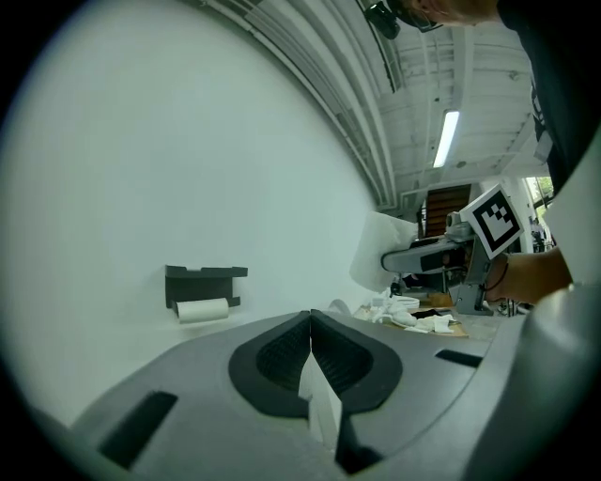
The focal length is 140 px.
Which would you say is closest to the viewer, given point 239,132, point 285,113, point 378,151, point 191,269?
point 191,269

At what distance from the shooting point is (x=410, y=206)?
11.539 ft

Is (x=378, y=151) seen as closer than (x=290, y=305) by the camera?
No

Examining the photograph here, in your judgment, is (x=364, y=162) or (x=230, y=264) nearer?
(x=230, y=264)

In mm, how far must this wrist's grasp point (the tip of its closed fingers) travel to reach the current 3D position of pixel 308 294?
589

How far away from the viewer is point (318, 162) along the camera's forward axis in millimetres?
904

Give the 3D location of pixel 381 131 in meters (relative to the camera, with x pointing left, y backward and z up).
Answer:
(-0.897, -1.263, 1.253)

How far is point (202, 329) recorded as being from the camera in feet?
0.946

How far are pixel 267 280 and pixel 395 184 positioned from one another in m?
3.463

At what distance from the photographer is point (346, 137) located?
4.535 ft

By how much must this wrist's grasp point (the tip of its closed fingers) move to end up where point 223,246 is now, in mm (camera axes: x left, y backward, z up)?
(232, -255, 36)

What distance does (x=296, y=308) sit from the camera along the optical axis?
582mm

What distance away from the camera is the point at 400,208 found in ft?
12.089

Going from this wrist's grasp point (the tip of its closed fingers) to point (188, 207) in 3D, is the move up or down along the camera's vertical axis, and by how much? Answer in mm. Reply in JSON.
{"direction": "up", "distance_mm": 136}

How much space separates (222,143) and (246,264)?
15.76 inches

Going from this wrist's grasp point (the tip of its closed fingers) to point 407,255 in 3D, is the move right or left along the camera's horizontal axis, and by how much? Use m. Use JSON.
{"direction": "right", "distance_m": 0.123}

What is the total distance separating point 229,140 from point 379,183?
2806 mm

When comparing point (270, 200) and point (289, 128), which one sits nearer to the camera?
point (270, 200)

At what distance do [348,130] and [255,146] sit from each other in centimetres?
153.8

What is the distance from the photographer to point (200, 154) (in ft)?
1.030

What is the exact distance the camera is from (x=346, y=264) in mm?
1100

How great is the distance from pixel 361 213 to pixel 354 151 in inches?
32.49

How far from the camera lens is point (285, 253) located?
0.564 meters

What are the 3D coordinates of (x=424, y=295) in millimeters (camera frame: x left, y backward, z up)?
(-2635, -2403, -1200)

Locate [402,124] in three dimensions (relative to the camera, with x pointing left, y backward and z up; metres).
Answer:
(-1.372, -1.393, 1.608)

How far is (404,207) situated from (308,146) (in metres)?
4.068

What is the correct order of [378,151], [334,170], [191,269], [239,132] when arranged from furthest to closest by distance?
[378,151] > [334,170] > [239,132] > [191,269]
